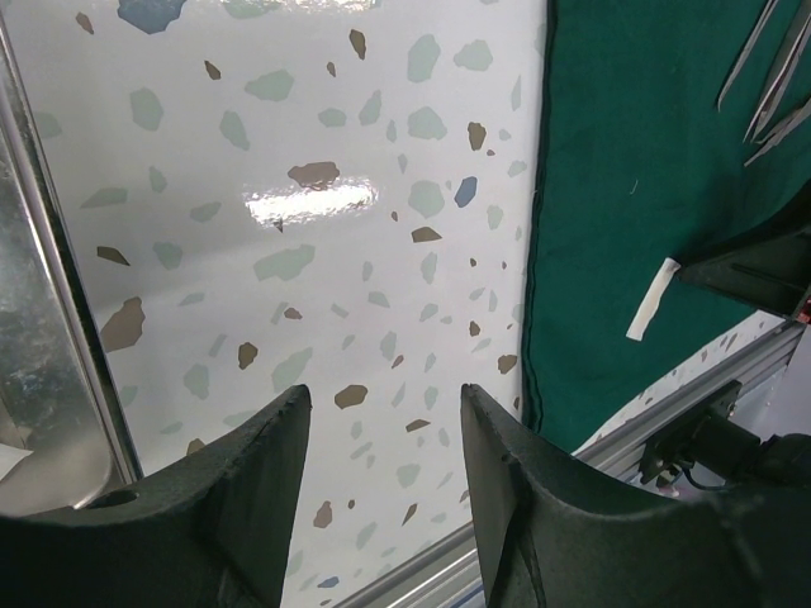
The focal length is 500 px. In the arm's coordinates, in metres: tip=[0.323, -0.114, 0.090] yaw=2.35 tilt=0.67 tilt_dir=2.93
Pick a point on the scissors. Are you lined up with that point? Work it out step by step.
Scissors: pixel (755, 127)
Going straight down, the gripper lands at: (286, 291)
Error right in the picture ~ 0.386 m
Error up in the picture ~ 0.039 m
Picture right, in the arm's axes = (cos(yaw), sin(yaw)) = (cos(2.35), sin(2.35)) = (-0.703, 0.711)
Picture up, in the arm's axes = (-sin(yaw), cos(yaw)) = (-0.711, -0.703)
Move = error right * picture right + error up * picture up = 0.386 * (-0.703, 0.711) + 0.039 * (-0.711, -0.703) = (-0.299, 0.247) m
New position = tip + move = (0.323, -0.114) + (-0.299, 0.247) = (0.024, 0.133) m
Length of the move = sqrt((-0.299)**2 + 0.247**2) = 0.388 m
Lined up (within 0.02 m)? 0.388 >= 0.02, so no
